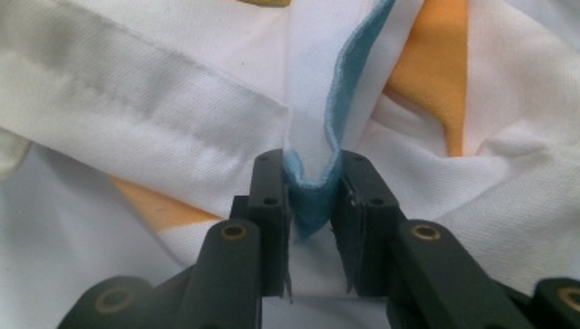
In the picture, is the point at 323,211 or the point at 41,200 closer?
the point at 323,211

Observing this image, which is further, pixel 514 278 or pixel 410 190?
pixel 410 190

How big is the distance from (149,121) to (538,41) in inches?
7.15

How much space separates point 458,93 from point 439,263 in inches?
4.55

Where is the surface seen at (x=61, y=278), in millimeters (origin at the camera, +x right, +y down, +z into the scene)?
(-83, 41, 118)

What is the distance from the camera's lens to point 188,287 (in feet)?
0.186

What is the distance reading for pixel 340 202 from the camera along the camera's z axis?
0.301 ft

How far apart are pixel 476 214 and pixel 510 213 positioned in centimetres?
1.0

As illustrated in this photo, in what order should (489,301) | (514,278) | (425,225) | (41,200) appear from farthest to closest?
(41,200), (514,278), (425,225), (489,301)

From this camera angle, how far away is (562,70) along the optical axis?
151 mm

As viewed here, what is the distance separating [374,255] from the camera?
0.080 meters

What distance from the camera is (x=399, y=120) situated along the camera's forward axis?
16.2cm

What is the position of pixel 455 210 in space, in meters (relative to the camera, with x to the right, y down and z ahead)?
(0.061, 0.017, 0.127)

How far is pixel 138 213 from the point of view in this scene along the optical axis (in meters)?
0.119

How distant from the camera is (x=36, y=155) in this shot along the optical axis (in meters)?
0.143

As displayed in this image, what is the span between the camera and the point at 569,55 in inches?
6.16

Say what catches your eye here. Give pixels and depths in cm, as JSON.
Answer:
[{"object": "white cloth tote bag", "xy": [143, 103], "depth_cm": 12.4}]

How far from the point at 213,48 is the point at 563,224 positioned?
144mm
